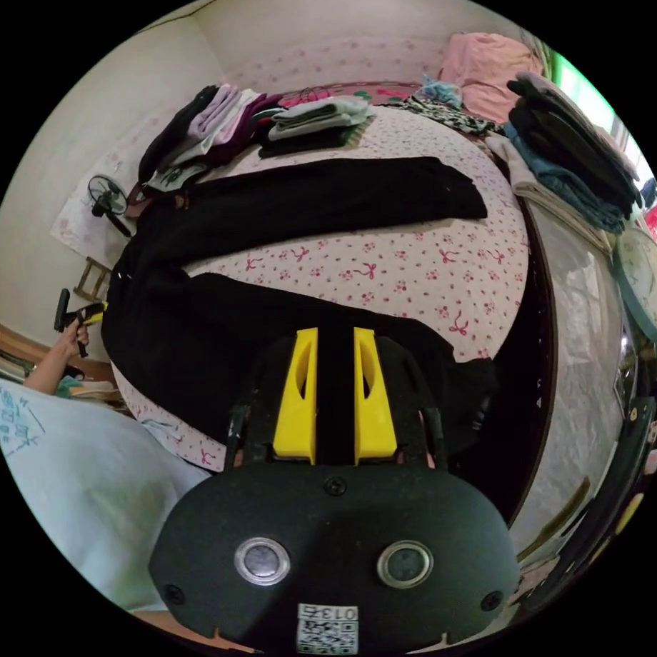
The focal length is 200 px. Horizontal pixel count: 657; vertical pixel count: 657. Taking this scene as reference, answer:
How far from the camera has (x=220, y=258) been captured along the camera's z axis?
34.4 centimetres

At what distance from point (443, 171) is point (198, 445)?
63.4 cm

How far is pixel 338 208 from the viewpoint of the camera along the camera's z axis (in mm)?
296

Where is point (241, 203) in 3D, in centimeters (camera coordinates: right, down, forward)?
(-17.6, -25.1, 33.8)

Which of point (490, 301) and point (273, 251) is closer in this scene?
point (490, 301)

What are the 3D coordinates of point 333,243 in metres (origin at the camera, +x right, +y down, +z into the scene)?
(0.008, -0.133, 0.295)

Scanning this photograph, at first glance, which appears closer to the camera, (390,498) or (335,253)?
(390,498)

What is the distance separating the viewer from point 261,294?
0.279 metres

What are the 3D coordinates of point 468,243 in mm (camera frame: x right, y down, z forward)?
(217, -134, 250)

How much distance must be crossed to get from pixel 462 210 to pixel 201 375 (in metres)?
0.501

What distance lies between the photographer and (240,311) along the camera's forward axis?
0.907 feet

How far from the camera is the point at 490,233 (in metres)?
0.246

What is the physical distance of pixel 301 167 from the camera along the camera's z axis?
0.338 metres

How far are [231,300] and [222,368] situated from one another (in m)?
0.104

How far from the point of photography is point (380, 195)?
0.278 metres

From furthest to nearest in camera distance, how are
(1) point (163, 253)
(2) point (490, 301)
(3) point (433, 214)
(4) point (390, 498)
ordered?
(1) point (163, 253) > (3) point (433, 214) > (2) point (490, 301) > (4) point (390, 498)

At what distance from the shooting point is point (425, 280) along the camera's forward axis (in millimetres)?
248

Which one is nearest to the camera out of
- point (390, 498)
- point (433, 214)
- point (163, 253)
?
point (390, 498)

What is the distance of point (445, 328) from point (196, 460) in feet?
1.393

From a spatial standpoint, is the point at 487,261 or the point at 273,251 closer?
the point at 487,261

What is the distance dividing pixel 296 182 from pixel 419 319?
1.132ft

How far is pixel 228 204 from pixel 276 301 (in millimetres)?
272

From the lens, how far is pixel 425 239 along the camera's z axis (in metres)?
0.266
